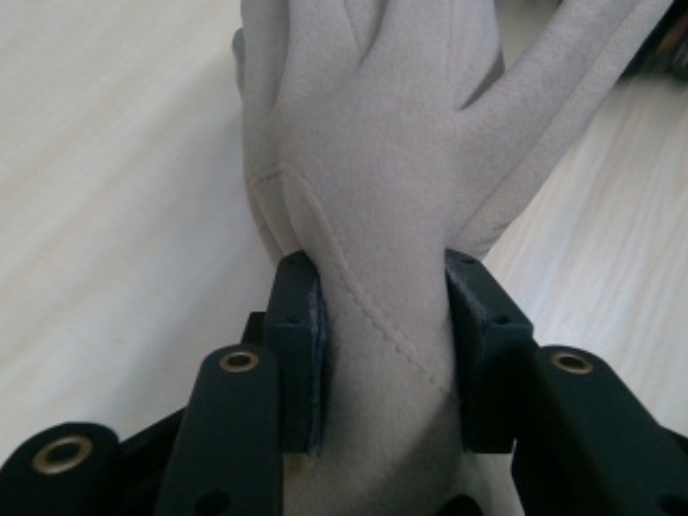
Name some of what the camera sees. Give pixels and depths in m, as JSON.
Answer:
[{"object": "table", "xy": [41, 162], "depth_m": 0.189}, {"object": "glove", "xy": [385, 203], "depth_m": 0.094}]

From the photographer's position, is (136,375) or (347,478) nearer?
(347,478)

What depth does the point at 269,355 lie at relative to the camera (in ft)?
0.24

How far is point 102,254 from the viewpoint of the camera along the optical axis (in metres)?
0.18

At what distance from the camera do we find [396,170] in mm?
96

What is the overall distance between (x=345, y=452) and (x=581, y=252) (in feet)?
0.55

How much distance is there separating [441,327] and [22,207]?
0.578 ft

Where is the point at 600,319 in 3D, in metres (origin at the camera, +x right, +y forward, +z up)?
(0.109, 0.199, -0.026)

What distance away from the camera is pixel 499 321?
0.08 metres

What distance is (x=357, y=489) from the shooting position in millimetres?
84

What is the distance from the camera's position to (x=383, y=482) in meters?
0.08

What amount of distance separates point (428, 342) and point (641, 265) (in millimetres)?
173

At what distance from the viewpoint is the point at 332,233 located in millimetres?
92

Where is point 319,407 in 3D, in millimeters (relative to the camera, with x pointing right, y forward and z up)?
(-5, 86, -28)

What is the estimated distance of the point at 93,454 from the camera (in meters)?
0.06

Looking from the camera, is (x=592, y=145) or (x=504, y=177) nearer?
(x=504, y=177)

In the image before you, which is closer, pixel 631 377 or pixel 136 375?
pixel 136 375

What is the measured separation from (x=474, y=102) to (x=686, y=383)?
6.31 inches
